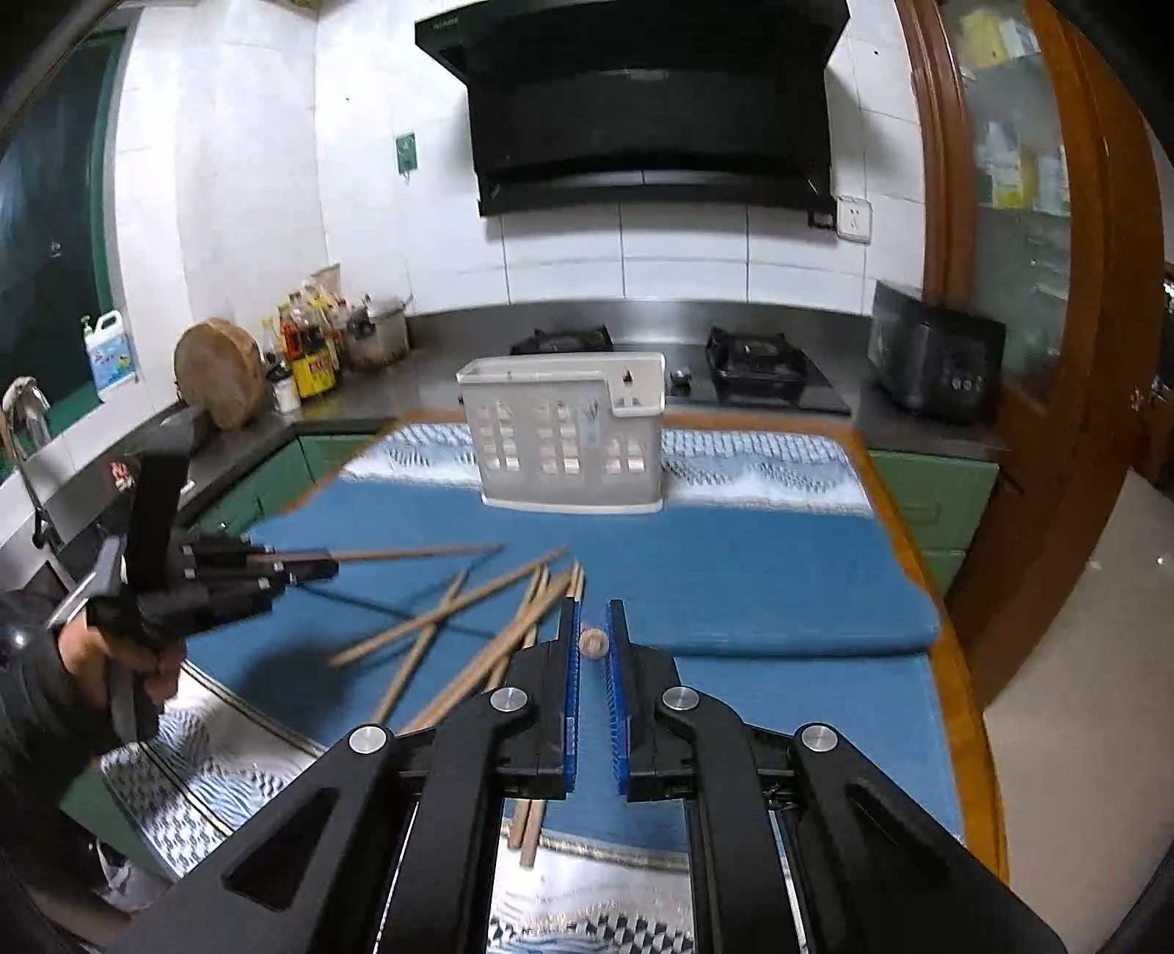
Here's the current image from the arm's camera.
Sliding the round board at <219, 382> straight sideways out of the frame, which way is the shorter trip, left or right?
Left
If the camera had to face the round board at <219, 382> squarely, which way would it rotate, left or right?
Left
